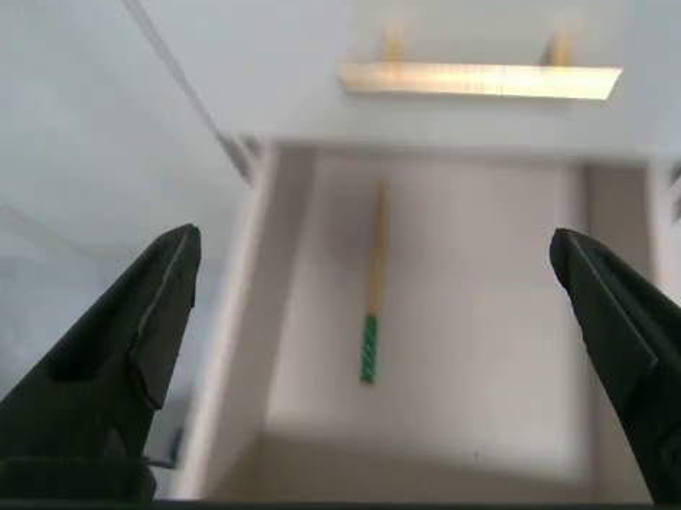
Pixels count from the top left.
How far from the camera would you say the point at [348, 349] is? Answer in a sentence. That's 513 millimeters.
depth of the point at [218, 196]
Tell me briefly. Close to 518 millimeters.
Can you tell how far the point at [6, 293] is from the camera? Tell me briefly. Roughly 1001 millimeters.
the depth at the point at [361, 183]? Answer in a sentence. It's roughly 566 millimeters from the lens.
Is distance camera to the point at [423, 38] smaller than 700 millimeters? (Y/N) Y
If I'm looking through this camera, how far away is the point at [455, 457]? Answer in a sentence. The camera is 461 millimeters from the point at [455, 457].
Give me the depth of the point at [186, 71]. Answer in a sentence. It's roughly 327 millimeters from the lens.
